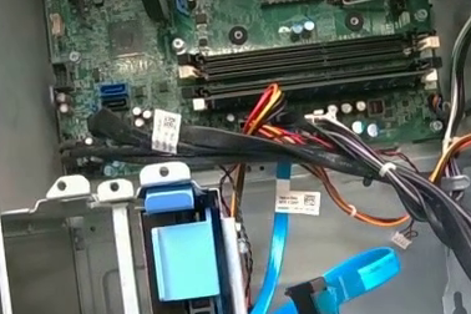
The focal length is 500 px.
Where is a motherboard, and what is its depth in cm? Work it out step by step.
Position in the image: (187, 4)
Edges: (47, 20), (432, 20)
Size in pixels = 432 − 47 = 385 px
True size ≈ 24.5 cm
Distance = focal length × true size ÷ size in pixels = 500 × 24.5 ÷ 385 = 31.8 cm
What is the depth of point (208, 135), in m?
0.239
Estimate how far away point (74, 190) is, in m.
0.171
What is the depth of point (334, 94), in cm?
30.8
